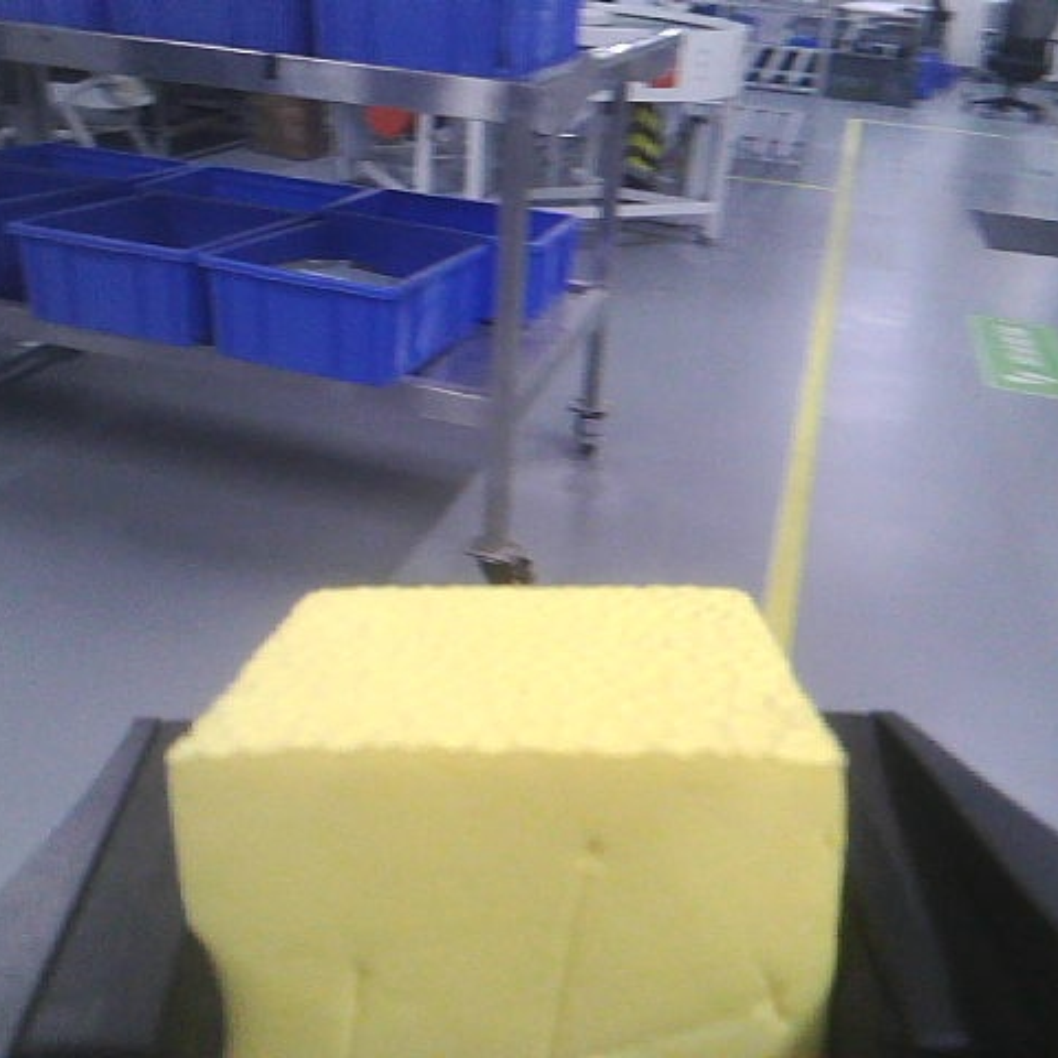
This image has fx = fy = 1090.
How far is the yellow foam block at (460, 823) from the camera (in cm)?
8.2
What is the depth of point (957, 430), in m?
2.70
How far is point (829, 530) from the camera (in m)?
2.20
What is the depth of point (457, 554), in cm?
202.1
